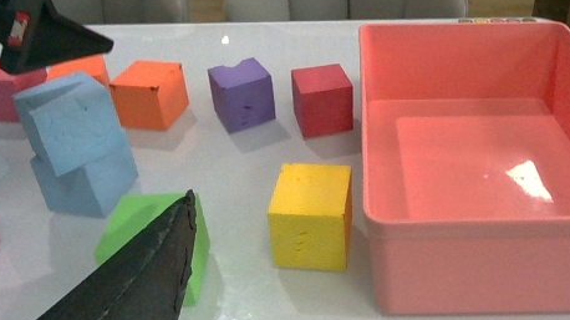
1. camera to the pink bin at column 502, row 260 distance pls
32.9 cm.
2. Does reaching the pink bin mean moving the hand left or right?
Right.
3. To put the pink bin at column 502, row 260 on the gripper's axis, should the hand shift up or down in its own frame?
Down.
